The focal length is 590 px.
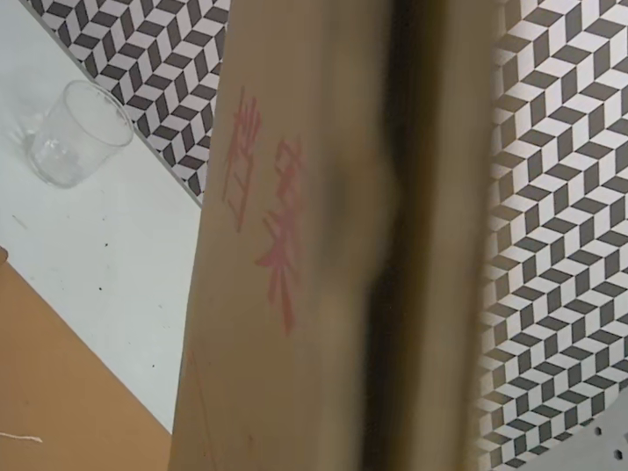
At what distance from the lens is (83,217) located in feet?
1.83

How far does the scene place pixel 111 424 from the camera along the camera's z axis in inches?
18.70

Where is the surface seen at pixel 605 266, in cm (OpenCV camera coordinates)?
(34.6, 3.0, 73.2)

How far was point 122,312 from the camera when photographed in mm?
541

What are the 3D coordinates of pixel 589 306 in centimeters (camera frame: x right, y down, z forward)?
(33.6, 7.6, 75.7)

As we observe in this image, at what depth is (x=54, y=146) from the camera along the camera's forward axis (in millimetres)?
519

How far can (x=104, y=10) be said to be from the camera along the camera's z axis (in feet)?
2.29

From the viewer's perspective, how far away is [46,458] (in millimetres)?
422

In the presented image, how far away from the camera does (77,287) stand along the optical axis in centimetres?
51.3

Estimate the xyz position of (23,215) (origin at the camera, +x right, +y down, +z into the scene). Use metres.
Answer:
(-0.253, -0.016, 0.504)

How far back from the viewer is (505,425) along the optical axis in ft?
2.80

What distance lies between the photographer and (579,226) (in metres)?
0.71
